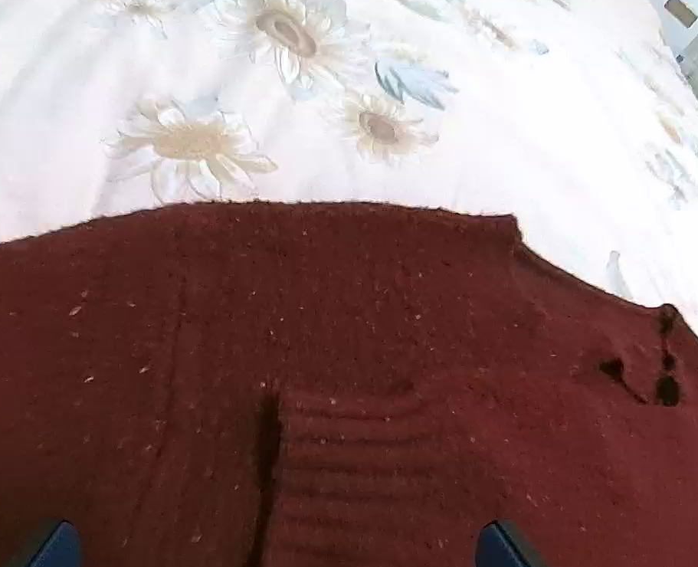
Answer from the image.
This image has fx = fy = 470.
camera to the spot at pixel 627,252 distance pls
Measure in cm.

Approximately 32.2 centimeters

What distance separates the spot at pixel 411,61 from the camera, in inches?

Approximately 13.5 inches

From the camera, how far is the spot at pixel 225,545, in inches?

Approximately 5.3 inches

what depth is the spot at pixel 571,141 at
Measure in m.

Approximately 0.378 meters

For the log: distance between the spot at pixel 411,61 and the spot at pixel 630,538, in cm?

Approximately 35.1 centimeters

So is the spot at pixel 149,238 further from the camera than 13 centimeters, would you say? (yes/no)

Yes

